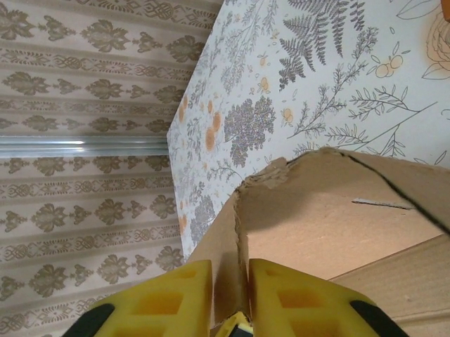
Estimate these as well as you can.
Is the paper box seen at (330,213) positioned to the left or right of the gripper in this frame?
I'm going with right.
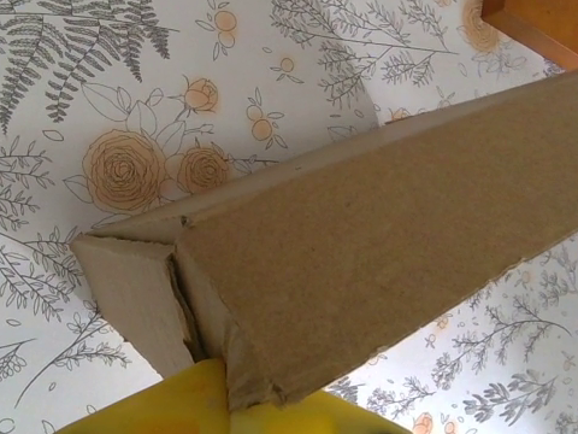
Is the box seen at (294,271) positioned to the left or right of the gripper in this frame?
I'm going with right.
